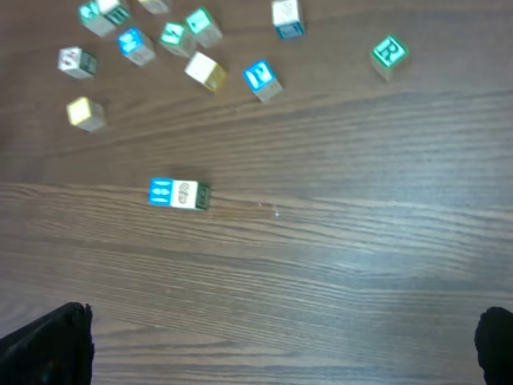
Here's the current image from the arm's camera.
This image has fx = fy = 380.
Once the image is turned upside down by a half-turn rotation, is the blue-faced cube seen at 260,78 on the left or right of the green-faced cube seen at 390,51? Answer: right
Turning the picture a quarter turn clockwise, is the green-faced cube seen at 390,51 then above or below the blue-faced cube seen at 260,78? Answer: below
